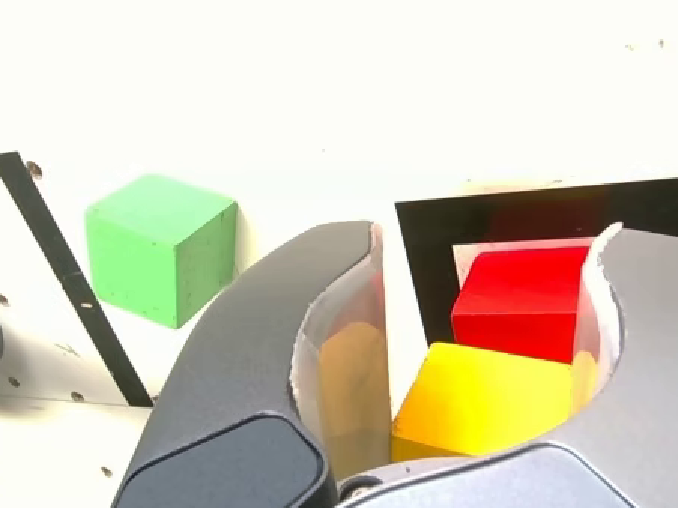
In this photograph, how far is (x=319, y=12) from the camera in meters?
0.189

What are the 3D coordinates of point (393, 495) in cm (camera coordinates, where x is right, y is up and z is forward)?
(0.5, -2.4, 5.8)

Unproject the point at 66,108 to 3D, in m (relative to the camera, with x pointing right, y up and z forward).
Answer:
(-0.110, 0.059, 0.250)

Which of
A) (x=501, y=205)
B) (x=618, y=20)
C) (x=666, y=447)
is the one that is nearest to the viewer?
(x=666, y=447)

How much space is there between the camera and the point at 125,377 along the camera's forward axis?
1.072 feet

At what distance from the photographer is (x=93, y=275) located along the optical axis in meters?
0.232

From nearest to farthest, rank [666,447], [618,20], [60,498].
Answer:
[666,447] → [618,20] → [60,498]

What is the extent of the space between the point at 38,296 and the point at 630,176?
0.955ft

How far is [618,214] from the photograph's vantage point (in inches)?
7.10

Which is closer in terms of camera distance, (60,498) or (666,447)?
(666,447)

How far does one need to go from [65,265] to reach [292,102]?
0.160 metres

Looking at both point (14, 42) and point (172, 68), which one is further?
point (14, 42)

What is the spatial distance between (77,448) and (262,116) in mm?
284

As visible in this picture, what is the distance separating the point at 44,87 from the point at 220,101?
0.083 m

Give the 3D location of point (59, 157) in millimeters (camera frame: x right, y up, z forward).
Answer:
(-120, 42, 264)

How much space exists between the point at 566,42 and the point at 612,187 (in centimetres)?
4.6

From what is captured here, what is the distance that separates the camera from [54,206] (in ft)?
0.921

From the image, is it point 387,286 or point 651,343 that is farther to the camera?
point 387,286

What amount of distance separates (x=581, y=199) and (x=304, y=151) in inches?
3.81

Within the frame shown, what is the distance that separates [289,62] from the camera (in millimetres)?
201

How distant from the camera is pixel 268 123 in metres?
0.215

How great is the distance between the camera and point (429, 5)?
175mm

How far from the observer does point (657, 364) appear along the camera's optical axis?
6.7 cm
